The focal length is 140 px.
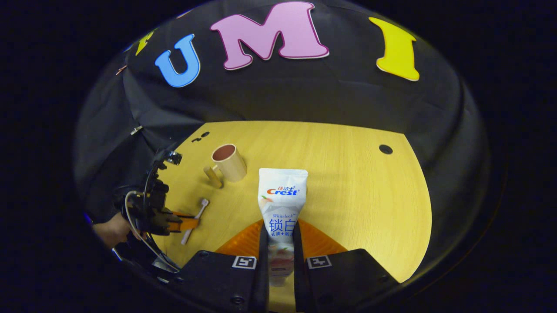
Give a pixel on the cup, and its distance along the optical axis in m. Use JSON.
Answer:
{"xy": [229, 162], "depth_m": 0.358}

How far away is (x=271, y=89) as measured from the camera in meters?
0.47

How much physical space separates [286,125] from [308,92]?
0.21 metres

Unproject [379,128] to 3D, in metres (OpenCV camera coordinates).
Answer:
(0.429, -0.157, 0.468)

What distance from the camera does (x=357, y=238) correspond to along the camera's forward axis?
220mm

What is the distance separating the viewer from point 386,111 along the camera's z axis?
0.38 m

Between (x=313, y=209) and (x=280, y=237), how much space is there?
212 mm

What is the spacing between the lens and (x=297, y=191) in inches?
5.07

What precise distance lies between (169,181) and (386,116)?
37.17 inches

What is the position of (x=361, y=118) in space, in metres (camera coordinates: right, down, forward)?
(0.332, -0.189, 0.467)

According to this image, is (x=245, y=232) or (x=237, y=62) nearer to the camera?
(x=245, y=232)

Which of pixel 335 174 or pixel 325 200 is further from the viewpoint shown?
pixel 335 174

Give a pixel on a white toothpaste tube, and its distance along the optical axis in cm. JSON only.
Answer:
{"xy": [282, 195], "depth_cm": 12.8}

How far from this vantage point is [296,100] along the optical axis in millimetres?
490

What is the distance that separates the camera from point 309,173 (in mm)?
390

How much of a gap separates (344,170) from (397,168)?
196 millimetres

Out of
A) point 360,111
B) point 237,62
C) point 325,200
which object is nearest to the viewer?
point 325,200

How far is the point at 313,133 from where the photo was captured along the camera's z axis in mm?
530

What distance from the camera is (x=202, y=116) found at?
2.300ft

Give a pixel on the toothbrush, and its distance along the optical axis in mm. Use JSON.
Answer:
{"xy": [204, 204], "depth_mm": 350}
